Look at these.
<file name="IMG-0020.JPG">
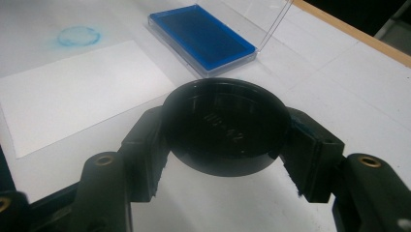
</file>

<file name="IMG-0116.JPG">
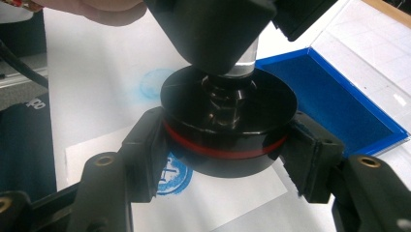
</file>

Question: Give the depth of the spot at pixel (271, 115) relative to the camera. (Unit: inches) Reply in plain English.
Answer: The spot at pixel (271, 115) has a depth from the camera of 3.0 in.

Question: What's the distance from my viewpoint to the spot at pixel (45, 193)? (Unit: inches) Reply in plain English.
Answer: From where the picture was taken, the spot at pixel (45, 193) is about 6.2 in away.

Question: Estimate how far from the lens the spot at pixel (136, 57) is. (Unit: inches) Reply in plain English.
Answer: The estimated depth of the spot at pixel (136, 57) from the camera is 9.5 in.

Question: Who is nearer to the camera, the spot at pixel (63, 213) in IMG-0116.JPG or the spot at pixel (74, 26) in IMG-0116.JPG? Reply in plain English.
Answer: Measured from the camera, the closer of the spot at pixel (63, 213) in IMG-0116.JPG and the spot at pixel (74, 26) in IMG-0116.JPG is the spot at pixel (63, 213) in IMG-0116.JPG.

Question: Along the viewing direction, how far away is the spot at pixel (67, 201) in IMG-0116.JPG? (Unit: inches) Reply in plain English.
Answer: The estimated depth of the spot at pixel (67, 201) in IMG-0116.JPG from the camera is 2.4 in.

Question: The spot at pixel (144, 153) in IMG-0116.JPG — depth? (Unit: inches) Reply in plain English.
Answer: The distance between the lens and the spot at pixel (144, 153) in IMG-0116.JPG is 2.7 in.

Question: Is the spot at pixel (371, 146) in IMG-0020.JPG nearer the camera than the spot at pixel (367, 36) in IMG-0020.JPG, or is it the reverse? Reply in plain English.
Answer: Measured from the camera, the closer of the spot at pixel (371, 146) in IMG-0020.JPG and the spot at pixel (367, 36) in IMG-0020.JPG is the spot at pixel (371, 146) in IMG-0020.JPG.

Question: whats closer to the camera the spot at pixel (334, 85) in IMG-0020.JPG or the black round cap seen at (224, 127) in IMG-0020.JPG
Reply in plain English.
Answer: Between the black round cap seen at (224, 127) in IMG-0020.JPG and the spot at pixel (334, 85) in IMG-0020.JPG, the nearer to the camera turns out to be the black round cap seen at (224, 127) in IMG-0020.JPG.

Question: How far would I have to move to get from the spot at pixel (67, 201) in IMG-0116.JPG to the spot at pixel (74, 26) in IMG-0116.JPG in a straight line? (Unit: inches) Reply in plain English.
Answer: A string stretched from the spot at pixel (67, 201) in IMG-0116.JPG to the spot at pixel (74, 26) in IMG-0116.JPG would measure 10.9 in.

